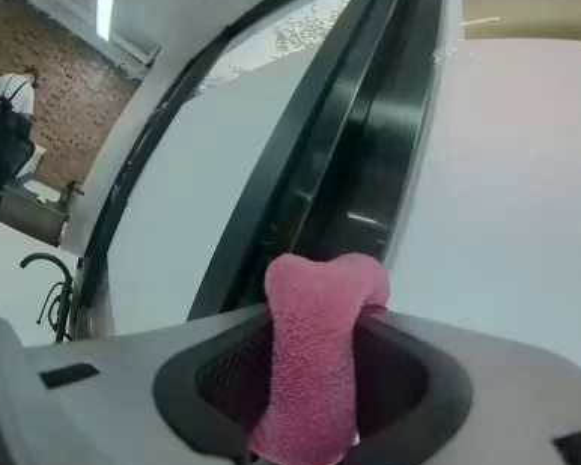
Q: does the camera sit more than 120 centimetres from point (217, 95)
A: No
Q: Which is the more faraway one, point (154, 197) or point (441, 282)?
A: Point (154, 197)
Q: Depth reading at point (517, 267)? Roughly is fine. Spell it out.
A: Fourteen centimetres
